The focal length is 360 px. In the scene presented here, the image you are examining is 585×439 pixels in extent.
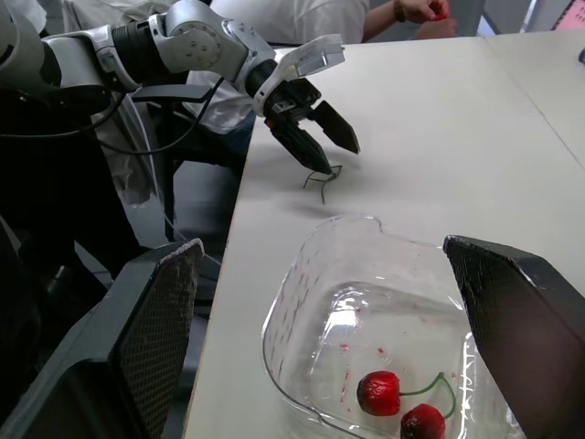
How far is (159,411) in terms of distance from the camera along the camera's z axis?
0.069 metres

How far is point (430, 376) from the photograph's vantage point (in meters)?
0.260

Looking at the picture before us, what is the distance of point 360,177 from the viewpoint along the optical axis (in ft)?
1.371

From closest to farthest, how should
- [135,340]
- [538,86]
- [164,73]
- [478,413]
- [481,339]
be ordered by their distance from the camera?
[135,340]
[481,339]
[478,413]
[164,73]
[538,86]

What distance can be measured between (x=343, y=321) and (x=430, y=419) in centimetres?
9.8

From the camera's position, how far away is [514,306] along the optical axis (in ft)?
0.234

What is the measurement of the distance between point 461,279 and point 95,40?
1.348 ft

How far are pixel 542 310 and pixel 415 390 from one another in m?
0.223

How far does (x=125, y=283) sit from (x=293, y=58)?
340mm

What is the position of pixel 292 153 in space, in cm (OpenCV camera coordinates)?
(0.3, -7.4, 39.9)

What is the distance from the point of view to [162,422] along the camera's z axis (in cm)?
7.1

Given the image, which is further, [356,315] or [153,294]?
[356,315]

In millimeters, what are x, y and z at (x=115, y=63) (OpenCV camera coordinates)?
(-180, -162, 369)

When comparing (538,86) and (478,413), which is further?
(538,86)

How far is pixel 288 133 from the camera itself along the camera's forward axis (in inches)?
15.22

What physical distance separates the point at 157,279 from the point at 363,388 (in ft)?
0.695

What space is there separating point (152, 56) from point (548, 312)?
41.1 cm

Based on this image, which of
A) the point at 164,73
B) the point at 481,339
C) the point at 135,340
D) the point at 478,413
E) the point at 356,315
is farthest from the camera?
the point at 164,73

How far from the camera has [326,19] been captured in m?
0.863

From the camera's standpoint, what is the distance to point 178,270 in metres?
0.083

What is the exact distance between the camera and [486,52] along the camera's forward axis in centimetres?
59.9

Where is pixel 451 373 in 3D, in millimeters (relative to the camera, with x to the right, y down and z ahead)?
(118, 113, 259)

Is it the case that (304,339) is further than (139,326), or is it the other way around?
(304,339)
